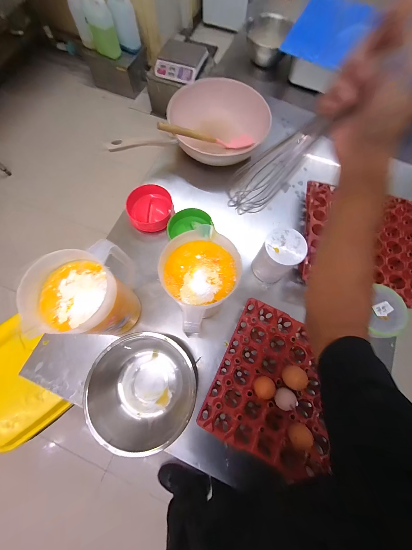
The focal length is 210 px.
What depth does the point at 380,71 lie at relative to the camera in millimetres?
172

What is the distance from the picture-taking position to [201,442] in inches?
18.80

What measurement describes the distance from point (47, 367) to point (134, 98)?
2.446 meters

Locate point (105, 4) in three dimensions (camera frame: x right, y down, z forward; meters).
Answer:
(-0.737, -1.983, 1.563)

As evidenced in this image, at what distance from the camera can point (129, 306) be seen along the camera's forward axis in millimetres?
457

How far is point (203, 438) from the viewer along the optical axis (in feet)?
1.580

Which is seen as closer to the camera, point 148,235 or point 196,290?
point 196,290

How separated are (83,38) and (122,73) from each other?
1.128 feet

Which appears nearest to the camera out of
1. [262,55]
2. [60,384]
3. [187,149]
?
[60,384]

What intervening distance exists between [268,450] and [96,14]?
9.137 feet

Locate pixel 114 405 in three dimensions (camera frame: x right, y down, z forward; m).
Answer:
(-0.189, 0.270, 0.440)

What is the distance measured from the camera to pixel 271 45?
29.38 inches

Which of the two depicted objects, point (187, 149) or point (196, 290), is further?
point (187, 149)

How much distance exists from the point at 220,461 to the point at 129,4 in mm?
2672

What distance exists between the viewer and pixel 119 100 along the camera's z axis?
1950 millimetres

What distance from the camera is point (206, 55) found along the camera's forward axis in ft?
5.453

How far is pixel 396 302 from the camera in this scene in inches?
16.25

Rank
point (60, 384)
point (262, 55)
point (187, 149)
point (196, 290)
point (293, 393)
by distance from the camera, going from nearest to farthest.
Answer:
point (196, 290), point (293, 393), point (60, 384), point (187, 149), point (262, 55)

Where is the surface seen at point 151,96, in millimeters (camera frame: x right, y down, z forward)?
(-459, -1496, 1780)

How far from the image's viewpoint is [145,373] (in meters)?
0.494

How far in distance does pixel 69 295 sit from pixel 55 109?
7.748 feet

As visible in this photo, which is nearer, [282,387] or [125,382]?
[282,387]

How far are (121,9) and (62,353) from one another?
2426 mm
